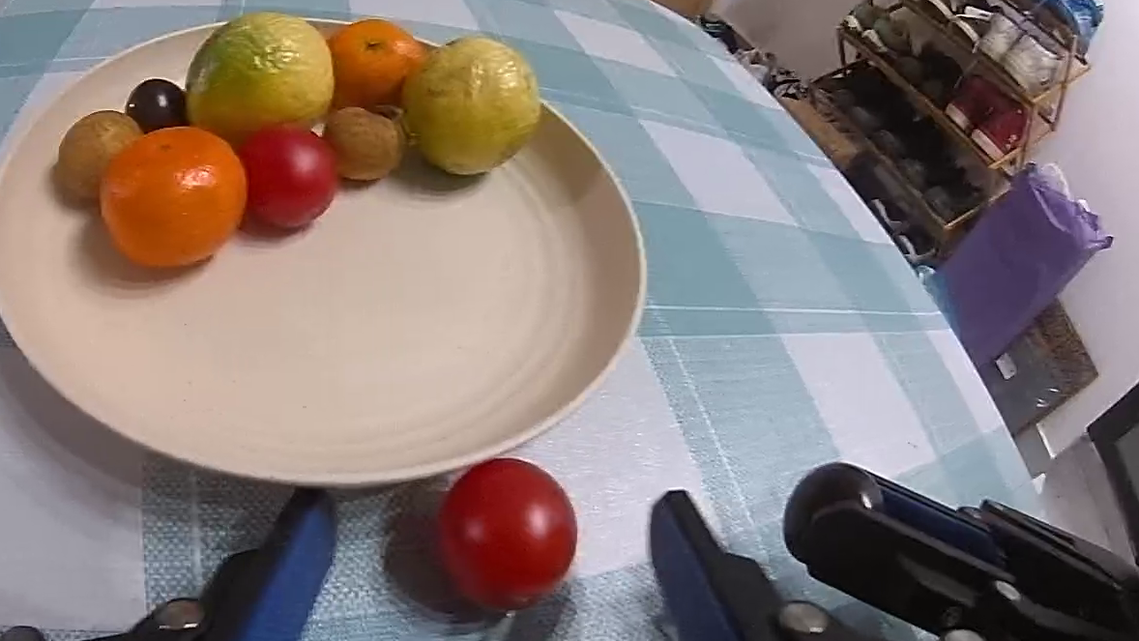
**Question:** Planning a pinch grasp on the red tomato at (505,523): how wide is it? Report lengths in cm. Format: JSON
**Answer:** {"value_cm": 2.8}

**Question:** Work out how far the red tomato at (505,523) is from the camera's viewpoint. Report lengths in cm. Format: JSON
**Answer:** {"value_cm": 10.9}

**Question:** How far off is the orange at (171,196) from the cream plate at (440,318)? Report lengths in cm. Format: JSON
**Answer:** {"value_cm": 8.0}

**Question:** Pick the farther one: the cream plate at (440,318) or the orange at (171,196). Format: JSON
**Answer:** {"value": "cream plate"}

